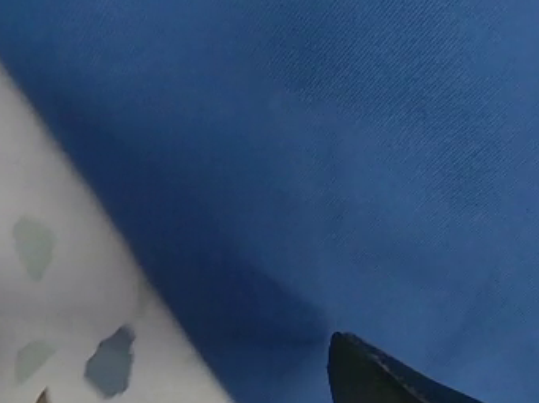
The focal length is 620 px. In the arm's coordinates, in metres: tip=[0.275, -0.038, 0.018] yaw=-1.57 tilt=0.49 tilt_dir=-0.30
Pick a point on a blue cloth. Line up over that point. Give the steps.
Blue cloth: pixel (359, 97)
Going straight down, the gripper lands at: (144, 329)
Offset right in the image ≈ 0.049 m
Offset up in the image ≈ 0.058 m
Image right, in the arm's axes = (cos(yaw), sin(yaw)) = (cos(-1.57), sin(-1.57)) = (0.001, -1.000)
Image up, in the arm's axes = (-sin(yaw), cos(yaw)) = (1.000, 0.001)
Move = offset right · image right + offset up · image up = 0.049 · (0.001, -1.000) + 0.058 · (1.000, 0.001) = (0.058, -0.049) m
New position = tip + move = (0.275, -0.038) + (0.058, -0.049) = (0.333, -0.087) m
Distance to move = √(0.058² + (-0.049)²) = 0.076 m
Lined up before the move (within 0.02 m)? 0.076 ≥ 0.02, so no
